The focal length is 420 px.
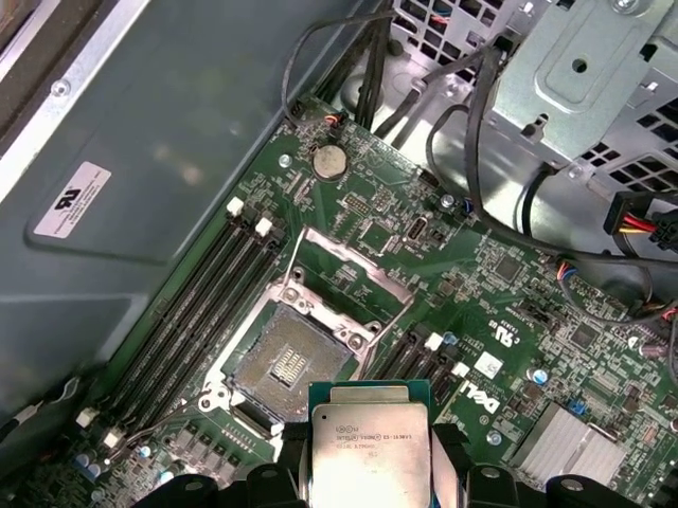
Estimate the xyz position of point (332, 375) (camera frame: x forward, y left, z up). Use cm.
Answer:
(24.4, 0.3, -6.7)

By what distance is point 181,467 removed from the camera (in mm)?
246

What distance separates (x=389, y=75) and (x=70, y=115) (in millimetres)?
214

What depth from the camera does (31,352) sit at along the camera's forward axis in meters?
0.183

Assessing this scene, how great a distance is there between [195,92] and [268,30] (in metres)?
0.048

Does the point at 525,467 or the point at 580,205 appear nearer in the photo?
the point at 525,467

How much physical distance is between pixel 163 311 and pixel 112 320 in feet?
0.092

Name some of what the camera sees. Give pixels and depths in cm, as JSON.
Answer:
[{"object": "metal drive cage", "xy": [593, 74], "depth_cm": 16.7}, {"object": "coin battery", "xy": [331, 161], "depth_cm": 25.0}, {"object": "white label", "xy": [73, 200], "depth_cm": 14.6}, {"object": "cpu", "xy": [370, 446], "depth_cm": 15.0}]

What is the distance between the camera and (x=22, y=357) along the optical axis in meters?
0.179

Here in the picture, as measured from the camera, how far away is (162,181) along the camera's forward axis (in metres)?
0.189

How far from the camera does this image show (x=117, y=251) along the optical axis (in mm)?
191

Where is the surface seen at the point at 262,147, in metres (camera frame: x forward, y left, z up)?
(0.260, 0.047, 0.070)

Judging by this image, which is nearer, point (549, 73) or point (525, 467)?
point (549, 73)

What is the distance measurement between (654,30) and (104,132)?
0.216 m

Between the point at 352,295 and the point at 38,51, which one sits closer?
the point at 38,51

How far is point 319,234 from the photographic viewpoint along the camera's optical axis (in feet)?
0.827

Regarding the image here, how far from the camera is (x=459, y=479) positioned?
0.113m

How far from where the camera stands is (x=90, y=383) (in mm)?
251
